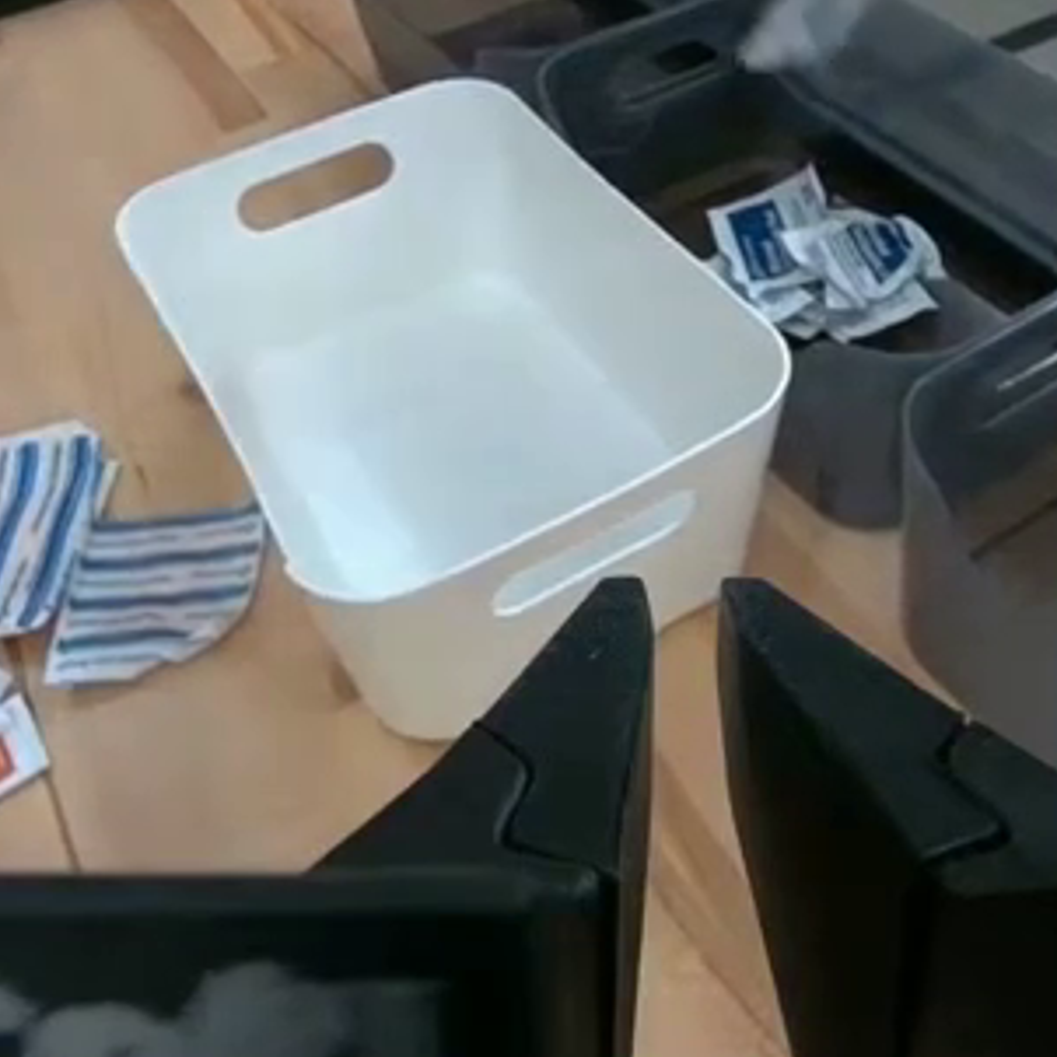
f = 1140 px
How much jaw opening does the blue-striped packet at (166,575) require? Reply in plain English.
Answer: I'd put it at 2.3in.
What distance separates the blue-striped packet at (166,575) from the camera? Reply in plain English.
Answer: Maybe 14.0in.
